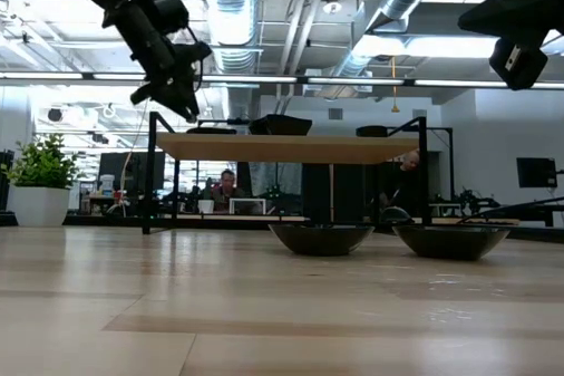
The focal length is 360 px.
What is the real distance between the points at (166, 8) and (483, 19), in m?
0.486
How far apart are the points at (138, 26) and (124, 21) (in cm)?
2.4
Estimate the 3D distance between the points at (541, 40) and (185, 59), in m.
0.447
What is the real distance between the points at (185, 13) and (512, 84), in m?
0.523
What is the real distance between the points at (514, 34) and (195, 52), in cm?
41.1
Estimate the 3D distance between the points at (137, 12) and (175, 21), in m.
0.080
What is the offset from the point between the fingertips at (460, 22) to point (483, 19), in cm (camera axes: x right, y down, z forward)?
1.4, 0.2, -1.3
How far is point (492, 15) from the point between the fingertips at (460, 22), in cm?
2.7
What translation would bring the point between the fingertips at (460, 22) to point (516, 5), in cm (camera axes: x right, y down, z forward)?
3.6, -0.6, -2.7
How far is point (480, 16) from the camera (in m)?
0.358
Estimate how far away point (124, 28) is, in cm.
60.6
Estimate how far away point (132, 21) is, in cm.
60.1
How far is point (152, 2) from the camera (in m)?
0.631
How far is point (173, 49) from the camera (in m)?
0.640
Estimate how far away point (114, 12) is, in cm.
59.1
